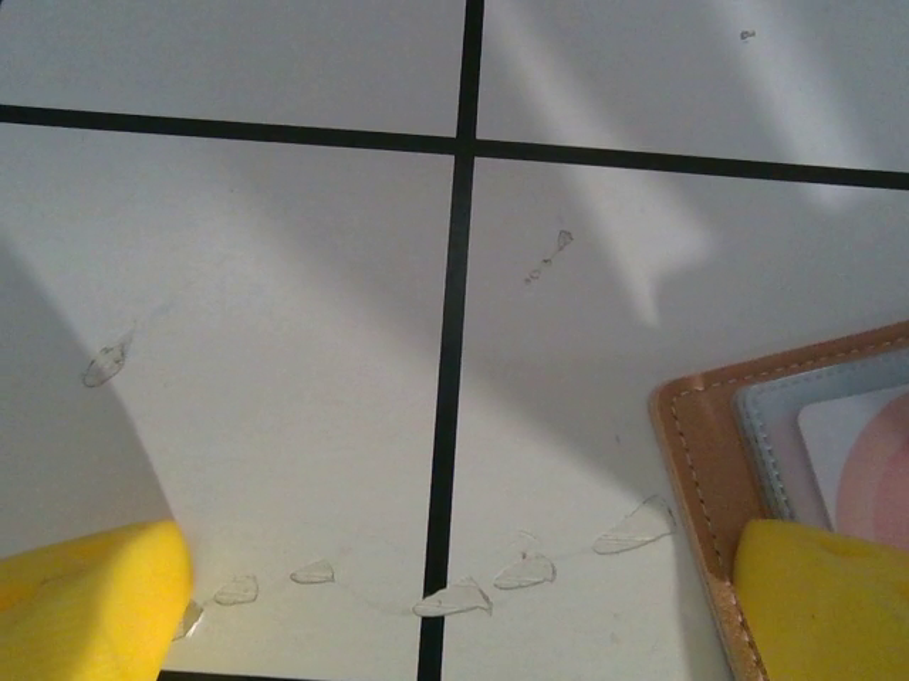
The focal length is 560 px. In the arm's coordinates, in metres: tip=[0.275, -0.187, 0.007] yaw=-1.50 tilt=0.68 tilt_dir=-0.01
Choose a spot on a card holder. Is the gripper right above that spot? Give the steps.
Card holder: at (715, 474)
Spot straight below the gripper: (459, 545)
Offset right in the image ≈ 0.045 m
Offset up in the image ≈ 0.012 m
Image right, in the arm's axes = (cos(yaw), sin(yaw)) = (cos(-1.50), sin(-1.50)) = (0.071, -0.997)
Image up, in the arm's axes = (-sin(yaw), cos(yaw)) = (0.997, 0.071)
Move = offset right × image right + offset up × image up = 0.045 × (0.071, -0.997) + 0.012 × (0.997, 0.071) = (0.015, -0.044) m
Goal = tip + move = (0.275, -0.187) + (0.015, -0.044) = (0.290, -0.231) m
Length of the move = √(0.015² + (-0.044)²) = 0.046 m
Lined up (within 0.02 m)? 0.046 ≥ 0.02, so no
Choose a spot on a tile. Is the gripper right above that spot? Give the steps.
Tile: at (260, 280)
Spot straight below the gripper: (459, 545)
Offset right in the image ≈ -0.037 m
Offset up in the image ≈ 0.048 m
Image right, in the arm's axes = (cos(yaw), sin(yaw)) = (cos(-1.50), sin(-1.50)) = (0.071, -0.997)
Image up, in the arm's axes = (-sin(yaw), cos(yaw)) = (0.997, 0.071)
Move = offset right × image right + offset up × image up = -0.037 × (0.071, -0.997) + 0.048 × (0.997, 0.071) = (0.045, 0.040) m
Goal = tip + move = (0.275, -0.187) + (0.045, 0.040) = (0.320, -0.147) m
Length of the move = √(0.045² + 0.040²) = 0.060 m
Lined up (within 0.02 m)? 0.060 ≥ 0.02, so no
